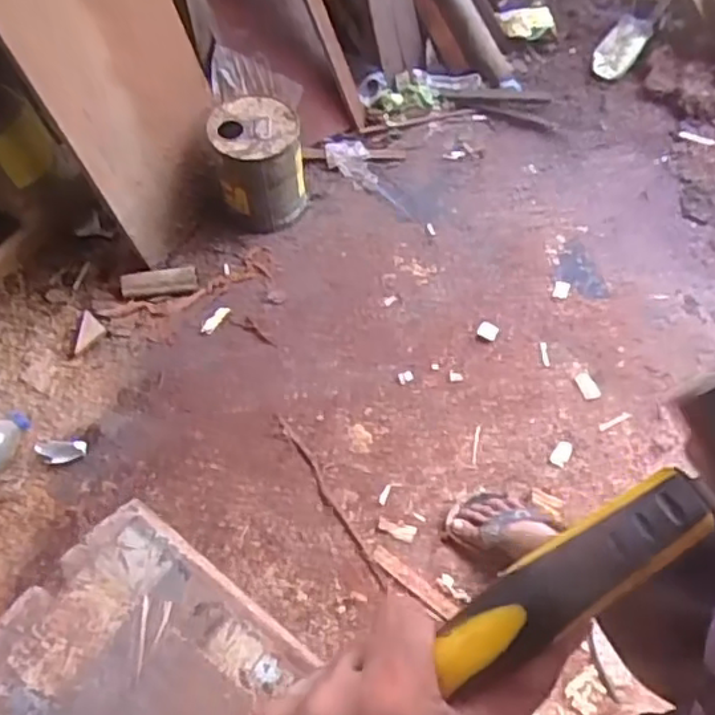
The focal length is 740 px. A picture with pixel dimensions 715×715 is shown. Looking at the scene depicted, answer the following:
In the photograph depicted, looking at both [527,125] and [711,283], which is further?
[527,125]

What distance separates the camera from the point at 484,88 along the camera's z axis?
5.673ft

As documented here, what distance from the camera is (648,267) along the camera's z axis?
147.7 centimetres

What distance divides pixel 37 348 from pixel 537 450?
3.151 feet

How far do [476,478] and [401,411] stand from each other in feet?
0.584

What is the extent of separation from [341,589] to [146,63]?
3.116 feet

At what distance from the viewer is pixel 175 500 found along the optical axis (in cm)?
127.2

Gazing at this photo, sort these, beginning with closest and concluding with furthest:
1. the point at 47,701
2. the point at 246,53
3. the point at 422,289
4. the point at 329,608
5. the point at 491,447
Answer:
the point at 47,701 → the point at 329,608 → the point at 491,447 → the point at 422,289 → the point at 246,53

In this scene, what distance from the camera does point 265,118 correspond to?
4.569 feet

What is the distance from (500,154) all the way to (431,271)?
0.364 metres

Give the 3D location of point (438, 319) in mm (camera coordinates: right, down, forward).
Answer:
(155, -73, 1407)

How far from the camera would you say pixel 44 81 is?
1.151 meters

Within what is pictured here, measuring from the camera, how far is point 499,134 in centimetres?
165.2

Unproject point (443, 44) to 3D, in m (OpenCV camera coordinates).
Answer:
(0.205, -0.741, 1.751)

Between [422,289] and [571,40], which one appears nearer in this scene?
[422,289]

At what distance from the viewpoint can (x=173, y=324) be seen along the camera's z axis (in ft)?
4.685

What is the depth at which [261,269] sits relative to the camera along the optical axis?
147.9 cm

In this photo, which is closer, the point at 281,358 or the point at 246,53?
the point at 281,358

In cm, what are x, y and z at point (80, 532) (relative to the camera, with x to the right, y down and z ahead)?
(-47.0, 29.8, 126.5)

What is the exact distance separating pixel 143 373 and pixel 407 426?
1.647ft

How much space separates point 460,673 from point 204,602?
0.179m

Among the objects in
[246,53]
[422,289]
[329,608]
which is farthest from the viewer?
[246,53]

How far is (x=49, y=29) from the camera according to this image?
3.674ft
